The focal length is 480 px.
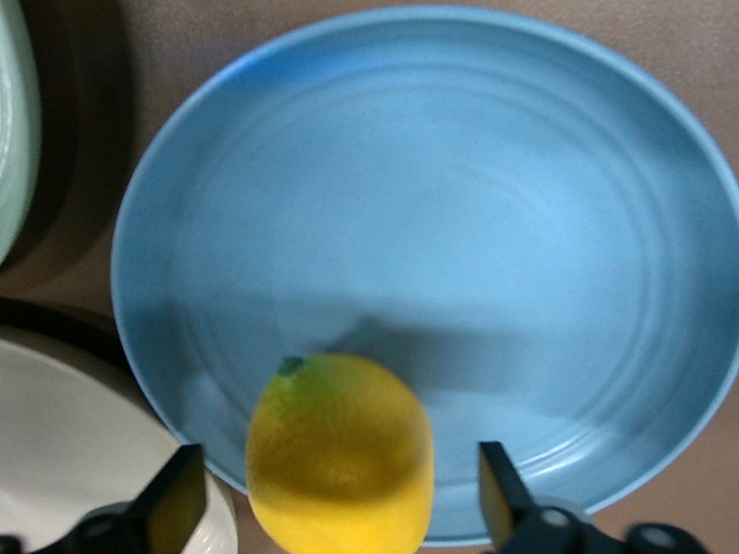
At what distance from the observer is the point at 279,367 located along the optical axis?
17.0 centimetres

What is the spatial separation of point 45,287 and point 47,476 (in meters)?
0.112

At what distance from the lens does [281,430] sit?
152mm

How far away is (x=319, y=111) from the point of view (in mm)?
141

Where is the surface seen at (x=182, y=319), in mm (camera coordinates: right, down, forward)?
(-68, 16, 175)

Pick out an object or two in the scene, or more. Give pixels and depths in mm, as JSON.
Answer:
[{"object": "lemon", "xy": [340, 461], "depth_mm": 144}, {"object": "beige-pink plate", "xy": [50, 454], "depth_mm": 236}]

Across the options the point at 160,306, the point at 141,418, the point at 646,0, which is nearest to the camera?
the point at 646,0

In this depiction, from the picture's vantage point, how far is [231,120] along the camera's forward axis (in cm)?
13.9

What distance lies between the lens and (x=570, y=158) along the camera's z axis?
139mm

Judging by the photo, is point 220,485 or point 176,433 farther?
point 220,485

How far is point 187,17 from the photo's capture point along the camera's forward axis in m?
0.141

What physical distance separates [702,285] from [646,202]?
3.0 centimetres

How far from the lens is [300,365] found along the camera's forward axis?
0.166m

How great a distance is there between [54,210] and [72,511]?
0.172 meters

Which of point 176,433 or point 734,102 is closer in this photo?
point 734,102

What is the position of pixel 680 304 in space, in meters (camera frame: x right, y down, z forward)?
(0.097, 0.009, 0.147)

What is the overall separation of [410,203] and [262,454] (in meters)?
0.092

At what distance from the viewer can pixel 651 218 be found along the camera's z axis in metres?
0.142
